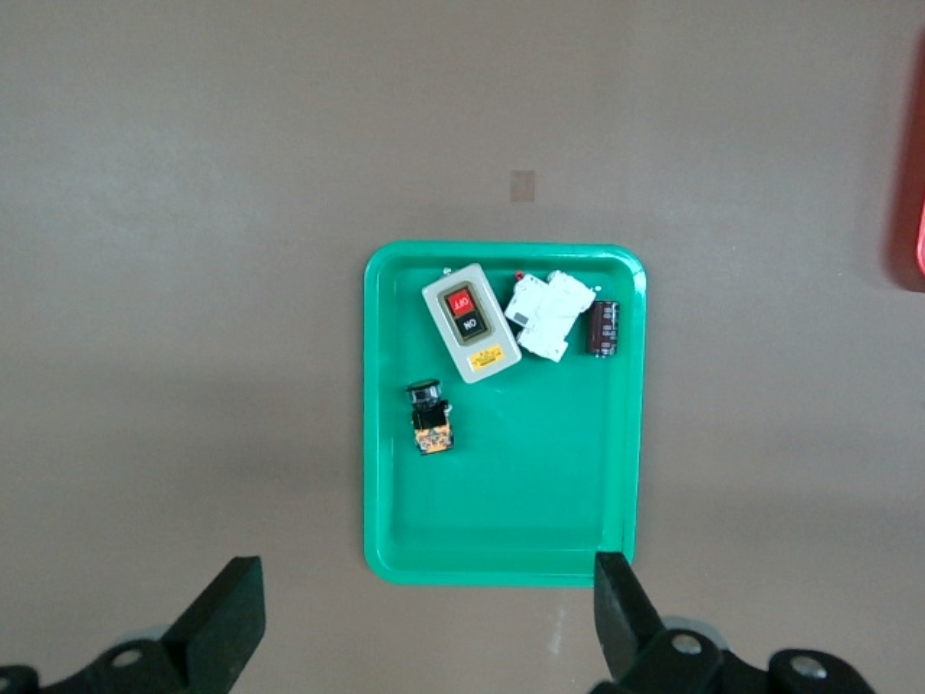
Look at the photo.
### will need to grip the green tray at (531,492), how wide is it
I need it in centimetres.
Roughly 26.2 centimetres.

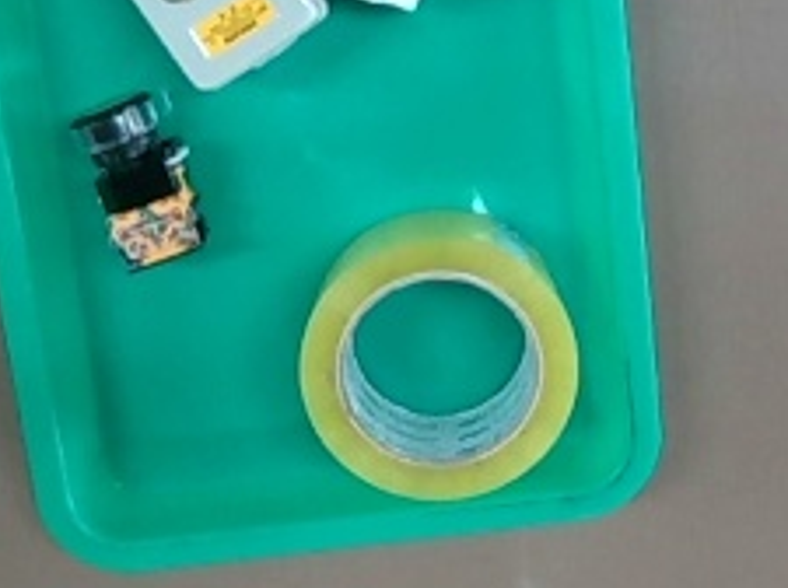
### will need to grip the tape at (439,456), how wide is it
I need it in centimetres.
Roughly 10.8 centimetres.

